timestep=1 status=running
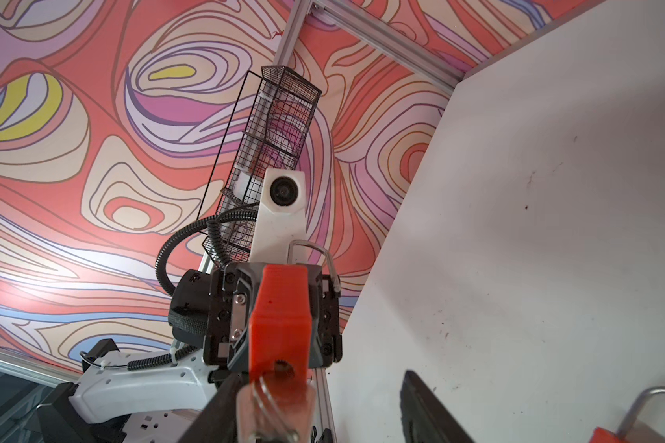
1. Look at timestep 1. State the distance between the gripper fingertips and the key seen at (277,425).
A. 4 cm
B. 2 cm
B
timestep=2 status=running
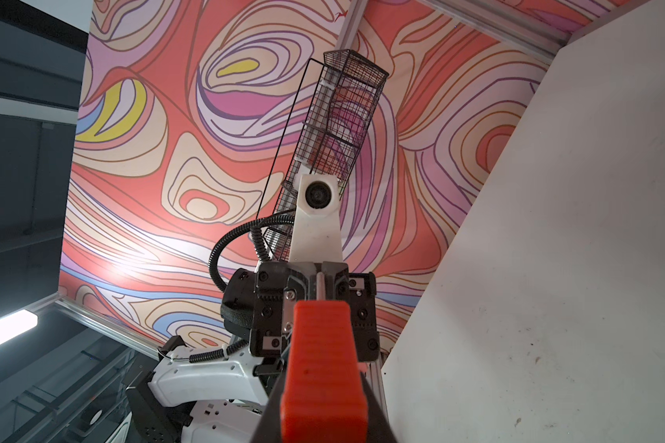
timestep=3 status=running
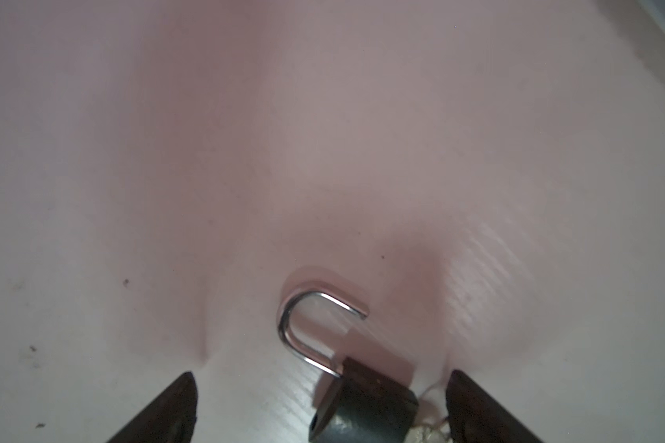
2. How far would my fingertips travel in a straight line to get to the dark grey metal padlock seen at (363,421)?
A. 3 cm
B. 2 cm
B
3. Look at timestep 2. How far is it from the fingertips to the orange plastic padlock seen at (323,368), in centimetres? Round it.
3 cm.
